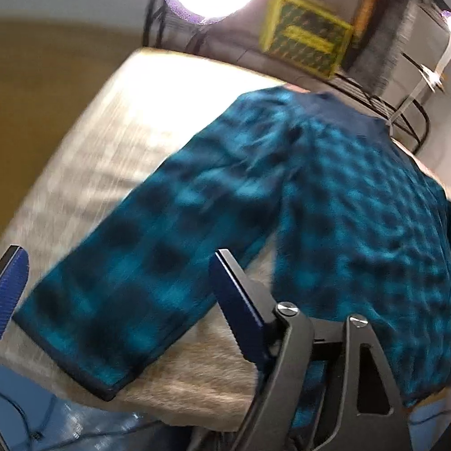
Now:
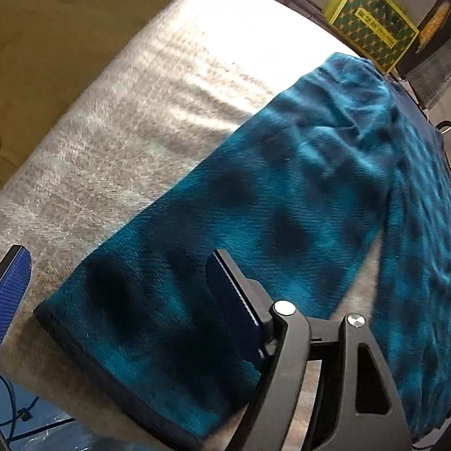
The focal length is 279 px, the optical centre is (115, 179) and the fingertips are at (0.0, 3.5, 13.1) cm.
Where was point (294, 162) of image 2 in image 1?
[171, 208]
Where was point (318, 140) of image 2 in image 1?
[201, 184]
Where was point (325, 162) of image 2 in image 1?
[203, 200]
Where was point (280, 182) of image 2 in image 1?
[159, 225]
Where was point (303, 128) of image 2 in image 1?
[186, 179]
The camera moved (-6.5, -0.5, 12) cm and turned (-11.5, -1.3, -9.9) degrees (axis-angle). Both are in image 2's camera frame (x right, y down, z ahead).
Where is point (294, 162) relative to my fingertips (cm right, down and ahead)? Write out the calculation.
In image 1: (171, 208)
Lens distortion: too large to triangulate
Estimated depth ≈ 17.5 cm
Right of the camera ≈ 13.2 cm
Down from the camera ≈ -1.3 cm
Offset = (right, down, depth) - fingertips = (13.2, -1.3, 17.5) - (0.0, 3.5, 13.1) = (13.2, -4.8, 4.4) cm
Between the fingers? no
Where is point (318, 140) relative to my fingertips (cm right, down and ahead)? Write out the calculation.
In image 1: (201, 184)
Lens distortion: too large to triangulate
Estimated depth ≈ 19.2 cm
Right of the camera ≈ 17.6 cm
Down from the camera ≈ -3.4 cm
Offset = (right, down, depth) - fingertips = (17.6, -3.4, 19.2) - (0.0, 3.5, 13.1) = (17.6, -6.9, 6.1) cm
Between the fingers? no
